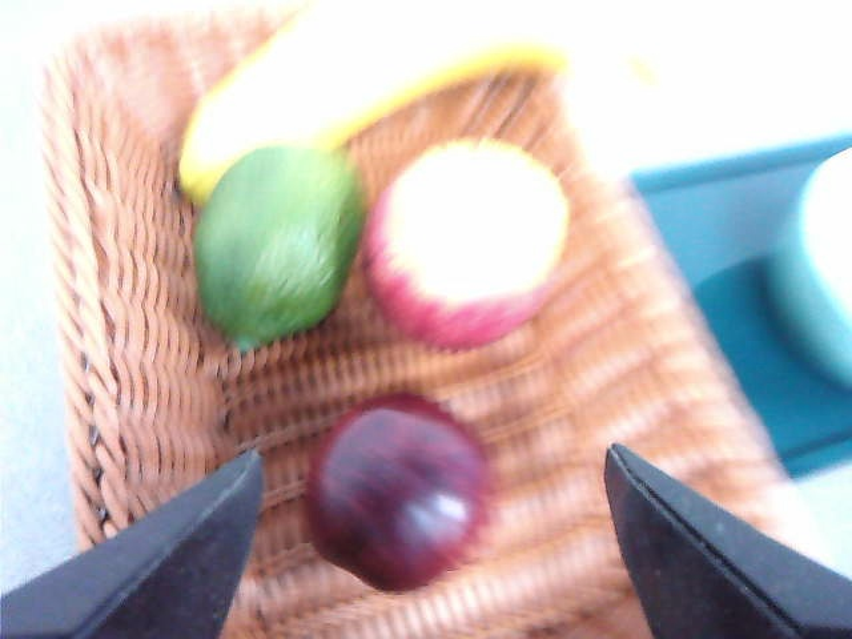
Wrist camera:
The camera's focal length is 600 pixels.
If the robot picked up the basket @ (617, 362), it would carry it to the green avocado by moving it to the left in the frame.
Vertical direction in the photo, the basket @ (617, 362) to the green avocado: up.
